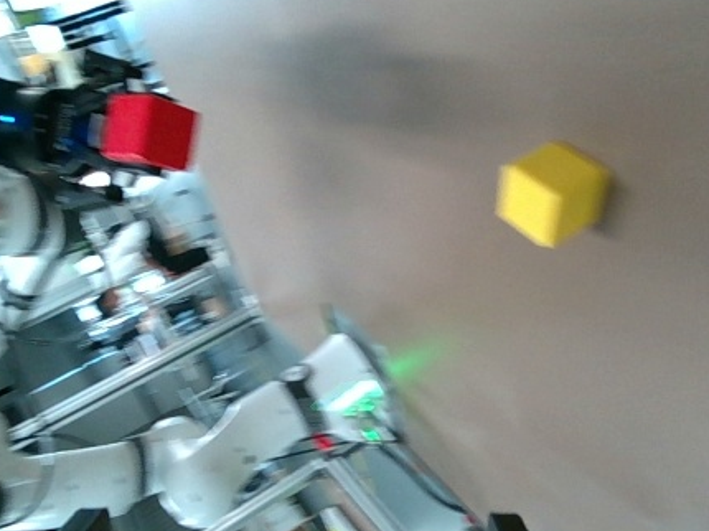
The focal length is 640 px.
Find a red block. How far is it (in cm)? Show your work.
Pixel: (149, 131)
Endpoints: (104, 122), (193, 137)
Span in the image = √((193 - 104)² + (137 - 122)²) = 90 px
Physical span ≈ 7.1 cm
Distance = focal length × physical span / span in the image = 640 × 7.1 / 90 = 50.5 cm
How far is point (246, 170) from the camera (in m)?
1.16
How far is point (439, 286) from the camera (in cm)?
72.0
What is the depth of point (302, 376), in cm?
104.8
